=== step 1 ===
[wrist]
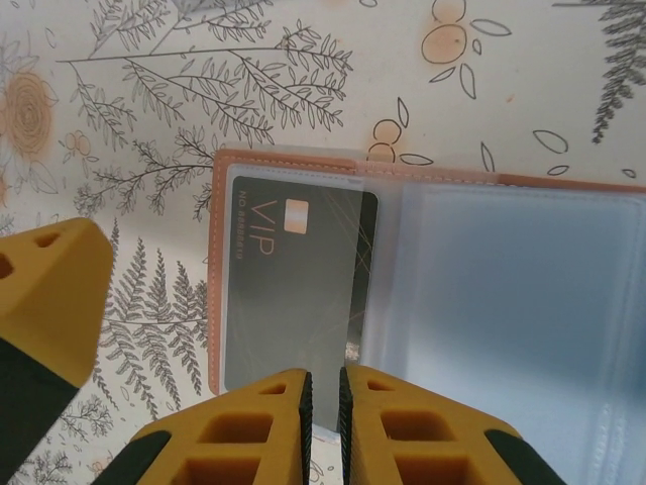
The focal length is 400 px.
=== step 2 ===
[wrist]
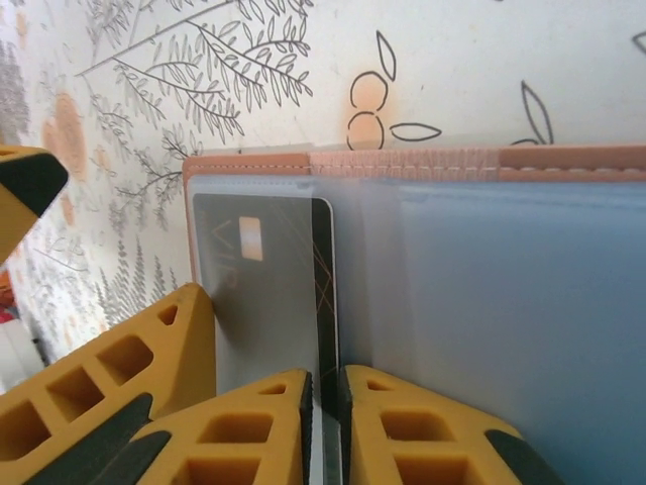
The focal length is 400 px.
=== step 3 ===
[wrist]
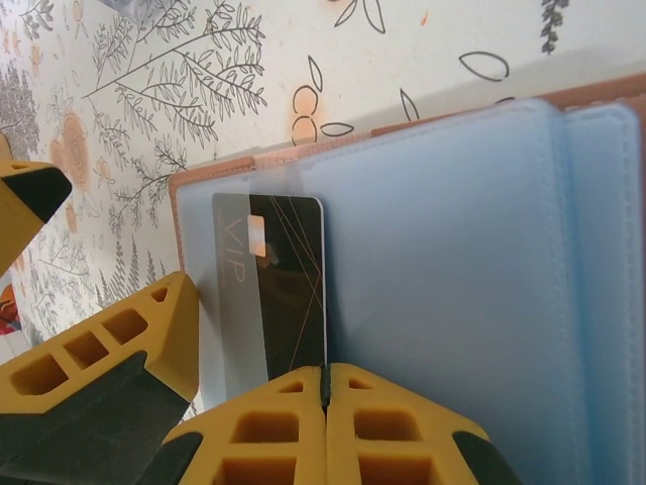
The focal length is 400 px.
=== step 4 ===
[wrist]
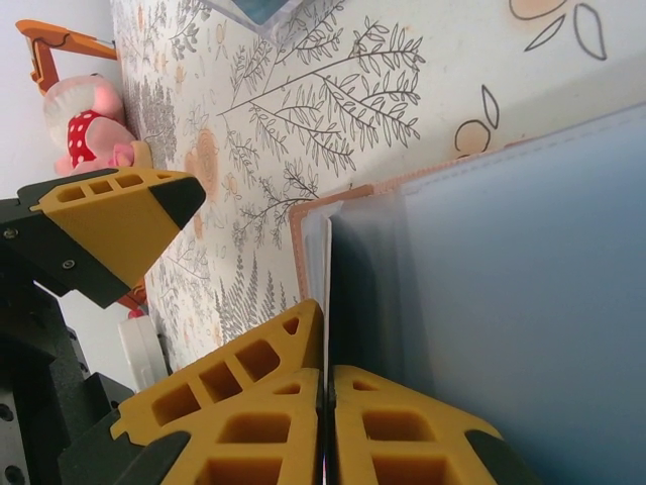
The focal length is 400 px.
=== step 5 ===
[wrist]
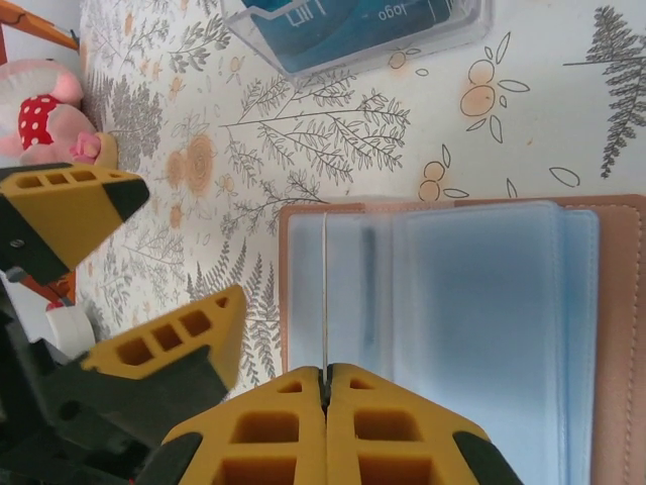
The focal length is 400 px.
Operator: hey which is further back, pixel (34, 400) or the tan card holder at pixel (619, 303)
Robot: Pixel (34, 400).
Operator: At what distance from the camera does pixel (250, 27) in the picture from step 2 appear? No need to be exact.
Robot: 10 centimetres.
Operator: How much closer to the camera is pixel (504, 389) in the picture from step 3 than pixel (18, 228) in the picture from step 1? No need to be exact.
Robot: 15 centimetres.
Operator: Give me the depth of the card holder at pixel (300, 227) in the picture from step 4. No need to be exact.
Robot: 16 centimetres.
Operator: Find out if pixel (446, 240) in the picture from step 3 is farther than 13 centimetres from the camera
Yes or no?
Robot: No.
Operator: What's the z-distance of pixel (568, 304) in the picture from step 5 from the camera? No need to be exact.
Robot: 12 centimetres.
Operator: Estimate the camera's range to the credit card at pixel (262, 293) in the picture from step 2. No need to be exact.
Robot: 11 centimetres.
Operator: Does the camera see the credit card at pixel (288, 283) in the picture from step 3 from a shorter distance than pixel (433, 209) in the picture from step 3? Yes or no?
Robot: No.
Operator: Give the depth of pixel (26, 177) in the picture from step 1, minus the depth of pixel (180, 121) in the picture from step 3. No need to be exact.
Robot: 7 centimetres.
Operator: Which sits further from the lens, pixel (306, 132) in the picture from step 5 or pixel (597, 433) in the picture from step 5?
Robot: Pixel (306, 132) in the picture from step 5.
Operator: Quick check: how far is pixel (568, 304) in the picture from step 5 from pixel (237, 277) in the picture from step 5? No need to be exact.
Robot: 19 centimetres.
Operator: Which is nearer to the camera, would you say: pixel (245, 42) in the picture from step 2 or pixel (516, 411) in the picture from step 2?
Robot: Pixel (516, 411) in the picture from step 2.
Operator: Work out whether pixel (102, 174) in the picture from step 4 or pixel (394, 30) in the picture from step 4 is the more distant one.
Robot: Pixel (102, 174) in the picture from step 4.
